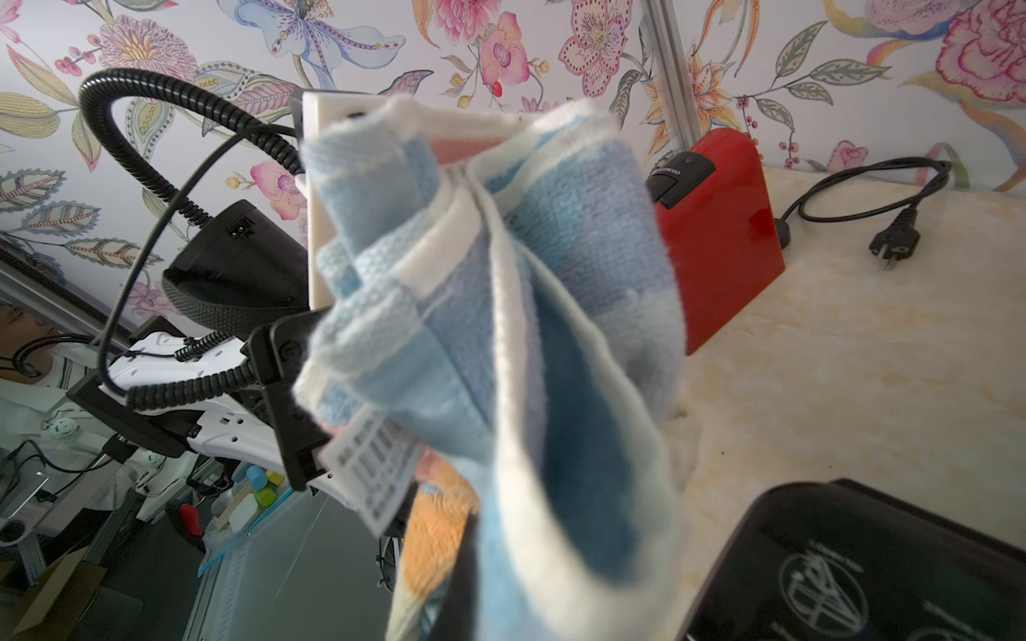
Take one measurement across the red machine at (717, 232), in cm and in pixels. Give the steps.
Physical size ≈ 21.1 cm
Edge pixels: (697, 143), (736, 313)
Apparent size = √((736 - 697)² + (313 - 143)²) = 174 px
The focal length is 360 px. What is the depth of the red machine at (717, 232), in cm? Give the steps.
Distance from the camera = focal length × physical size / apparent size = 360 × 21.1 / 174 = 43.7 cm
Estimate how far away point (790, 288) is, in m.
0.47
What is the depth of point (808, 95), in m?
0.54
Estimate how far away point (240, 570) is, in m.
0.70
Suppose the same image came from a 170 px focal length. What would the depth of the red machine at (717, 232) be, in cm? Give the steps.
Distance from the camera = focal length × physical size / apparent size = 170 × 21.1 / 174 = 20.6 cm
